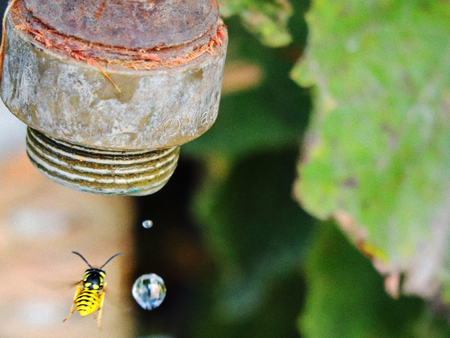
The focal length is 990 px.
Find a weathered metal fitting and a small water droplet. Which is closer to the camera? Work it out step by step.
Weathered metal fitting: at (101, 165), depth ≈ 15.5 cm
Small water droplet: at (149, 291), depth ≈ 18.4 cm
Compare the depths: 15.5 < 18.4
Answer: weathered metal fitting
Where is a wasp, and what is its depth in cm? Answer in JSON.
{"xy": [90, 291], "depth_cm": 19.3}
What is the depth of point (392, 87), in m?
0.210
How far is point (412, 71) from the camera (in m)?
0.213
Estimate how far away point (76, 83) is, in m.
0.146
